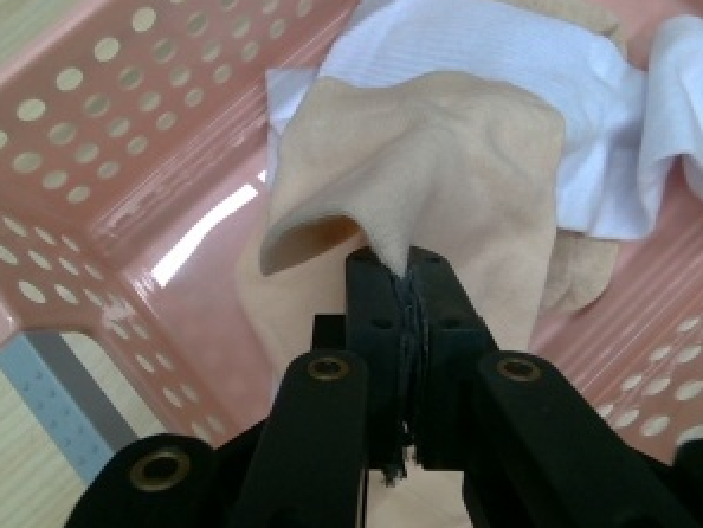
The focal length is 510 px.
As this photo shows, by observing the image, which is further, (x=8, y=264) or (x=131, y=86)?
(x=131, y=86)

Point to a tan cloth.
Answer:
(450,157)

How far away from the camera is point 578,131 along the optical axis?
0.569 feet

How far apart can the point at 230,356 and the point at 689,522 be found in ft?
0.591

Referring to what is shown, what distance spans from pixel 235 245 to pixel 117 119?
0.217 ft

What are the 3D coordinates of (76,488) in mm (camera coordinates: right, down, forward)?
(-111, 91, 204)

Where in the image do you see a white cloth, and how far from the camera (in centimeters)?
[578,110], 17.5 centimeters

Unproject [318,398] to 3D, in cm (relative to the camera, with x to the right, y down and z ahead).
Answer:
(-0.4, 1.8, 6.8)

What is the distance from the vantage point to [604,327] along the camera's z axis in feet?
0.675

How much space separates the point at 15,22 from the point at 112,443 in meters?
0.224

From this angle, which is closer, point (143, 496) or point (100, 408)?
point (143, 496)

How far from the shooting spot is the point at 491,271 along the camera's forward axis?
0.157 meters

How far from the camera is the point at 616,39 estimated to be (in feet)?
0.707

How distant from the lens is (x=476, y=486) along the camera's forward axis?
0.077 m

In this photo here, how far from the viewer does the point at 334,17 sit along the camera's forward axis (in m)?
0.227

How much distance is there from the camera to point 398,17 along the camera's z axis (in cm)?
21.0

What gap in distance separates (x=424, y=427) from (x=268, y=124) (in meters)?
0.172

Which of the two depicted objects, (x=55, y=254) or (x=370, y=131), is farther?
(x=55, y=254)

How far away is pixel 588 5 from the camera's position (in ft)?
0.724

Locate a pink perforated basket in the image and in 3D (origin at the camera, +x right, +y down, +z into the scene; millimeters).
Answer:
(24, 202), at (-116, -22, 179)
